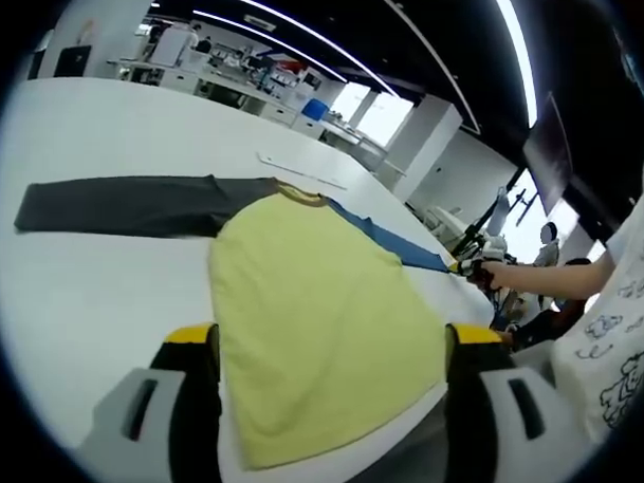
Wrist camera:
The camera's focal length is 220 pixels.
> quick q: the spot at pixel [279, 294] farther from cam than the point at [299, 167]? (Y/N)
N
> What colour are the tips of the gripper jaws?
The tips are yellow and black.
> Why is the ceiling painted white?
The ceiling isn't white; it's dark, with bright strip lights on it.
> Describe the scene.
A long-sleeved shirt is spread out on a white table, between the two jaws of a gripper. At the right, a person in a white patterned top is reaching toward the table with a device in hand. Behind them is a bright workspace with cluttered desks, windows and strip lights on a dark ceiling.
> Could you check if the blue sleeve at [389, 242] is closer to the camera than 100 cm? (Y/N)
Y
